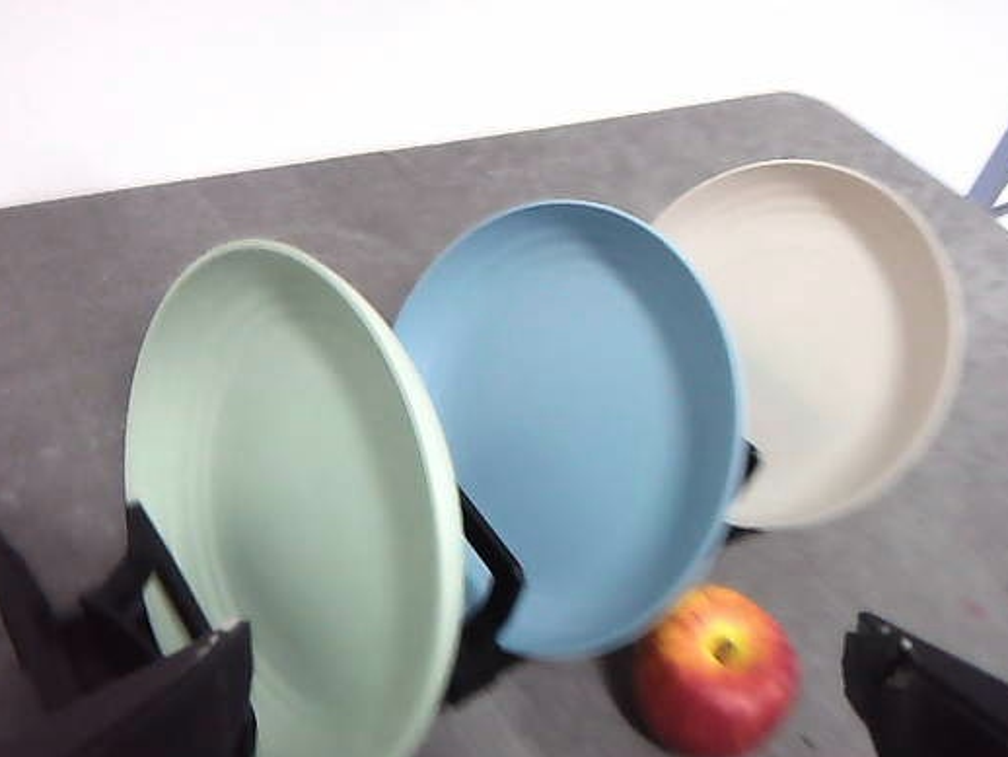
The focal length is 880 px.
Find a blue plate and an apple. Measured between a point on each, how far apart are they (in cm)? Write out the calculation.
Blue plate: at (567, 341), depth ≈ 41.4 cm
Apple: at (719, 662), depth ≈ 37.8 cm
Offset across the image ≈ 15.7 cm
Depth offset = 41.4 - 37.8 = 3.6 cm
Distance = √(offset across the image² + depth offset²) = √(15.7² + 3.6²) = 16.1 cm
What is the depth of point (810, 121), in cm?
95.4
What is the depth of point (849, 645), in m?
0.135
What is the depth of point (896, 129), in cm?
122.5
